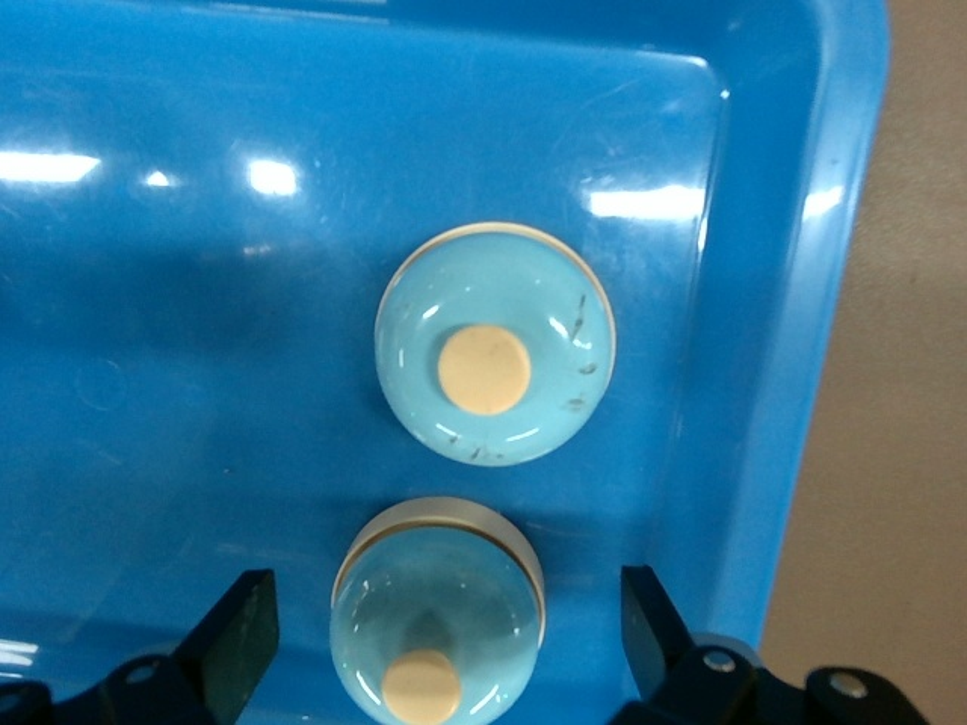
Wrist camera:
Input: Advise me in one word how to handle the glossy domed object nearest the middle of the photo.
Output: Gently
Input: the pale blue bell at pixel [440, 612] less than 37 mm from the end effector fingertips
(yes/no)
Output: yes
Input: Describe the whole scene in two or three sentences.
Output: Two glossy, pale blue domed objects with beige round tops and beige rims sit in a shiny blue tray. Black gripper fingers reach in from the bottom left and bottom right, on either side of the lower dome. A plain brown surface is visible to the right of the tray.
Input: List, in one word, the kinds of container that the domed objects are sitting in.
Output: Tray
